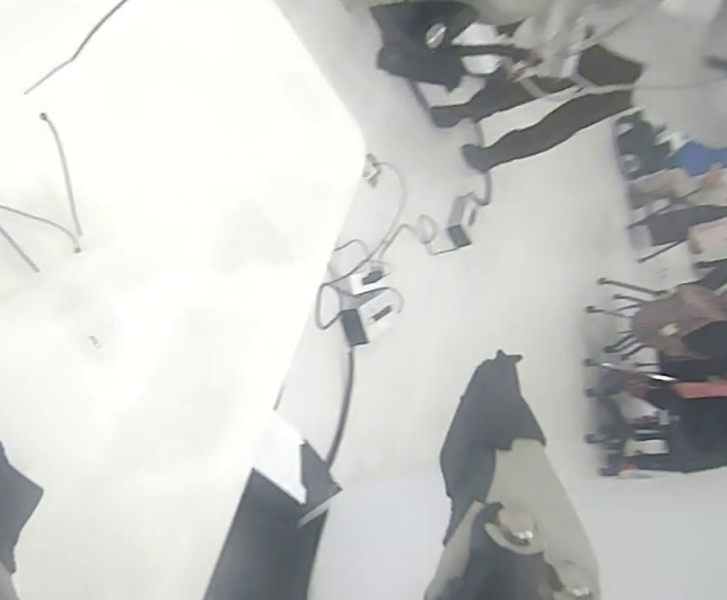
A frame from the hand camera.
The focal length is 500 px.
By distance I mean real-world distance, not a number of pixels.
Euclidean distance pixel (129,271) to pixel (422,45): 31.3 cm.
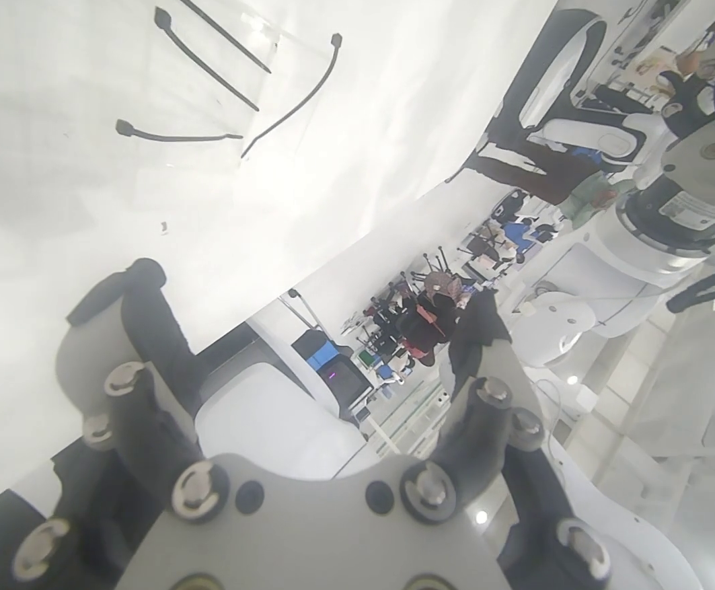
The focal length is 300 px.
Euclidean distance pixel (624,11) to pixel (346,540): 419.3 cm.
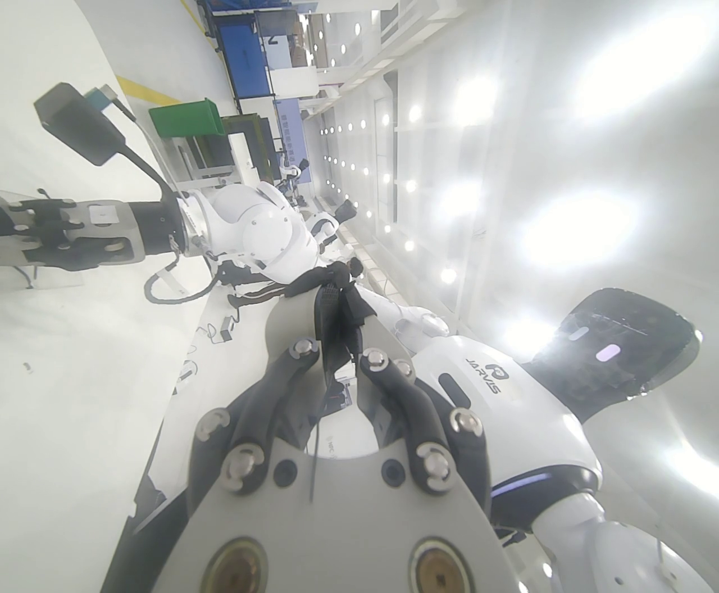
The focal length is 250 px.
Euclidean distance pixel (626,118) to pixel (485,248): 246.6 cm.
